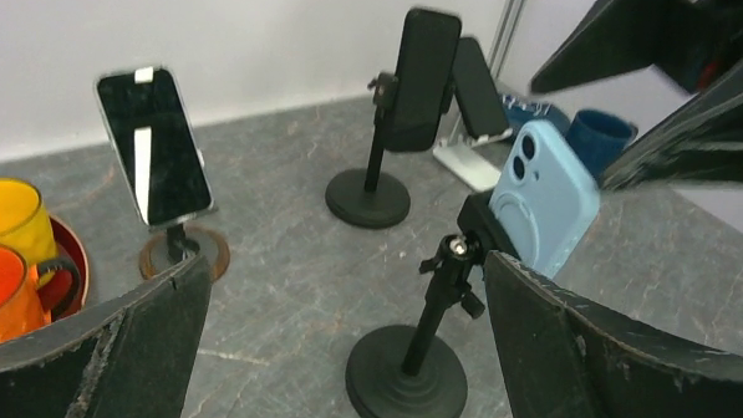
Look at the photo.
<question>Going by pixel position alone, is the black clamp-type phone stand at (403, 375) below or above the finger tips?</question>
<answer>In the image, the black clamp-type phone stand at (403, 375) is below the finger tips.</answer>
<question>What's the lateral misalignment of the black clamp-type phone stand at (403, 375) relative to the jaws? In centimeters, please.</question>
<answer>I need to move sideways to line up with the black clamp-type phone stand at (403, 375), and the move is 4.8 cm right.</answer>
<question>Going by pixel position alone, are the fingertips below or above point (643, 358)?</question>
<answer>In the image, the fingertips are above point (643, 358).</answer>
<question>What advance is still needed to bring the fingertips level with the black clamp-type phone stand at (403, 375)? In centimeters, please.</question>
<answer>The approach-axis offset between the TCP and the black clamp-type phone stand at (403, 375) is 7.8 cm.</answer>
